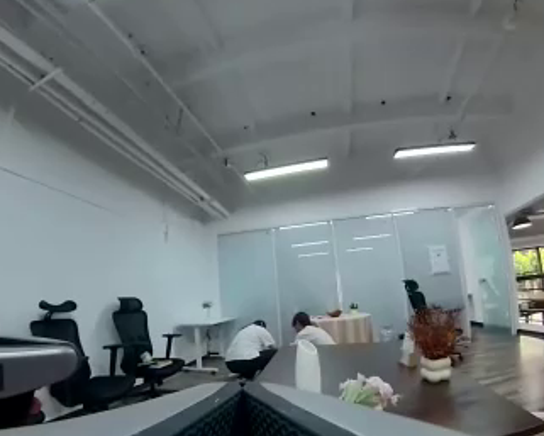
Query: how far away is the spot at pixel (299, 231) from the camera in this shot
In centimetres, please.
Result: 451
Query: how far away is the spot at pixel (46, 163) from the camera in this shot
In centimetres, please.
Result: 188
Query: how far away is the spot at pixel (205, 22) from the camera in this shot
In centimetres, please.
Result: 227
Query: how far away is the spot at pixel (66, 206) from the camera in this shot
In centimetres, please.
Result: 203
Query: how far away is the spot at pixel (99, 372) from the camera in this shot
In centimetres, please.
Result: 184
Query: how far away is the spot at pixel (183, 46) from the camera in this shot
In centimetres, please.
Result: 249
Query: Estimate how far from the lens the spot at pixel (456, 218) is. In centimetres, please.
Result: 400
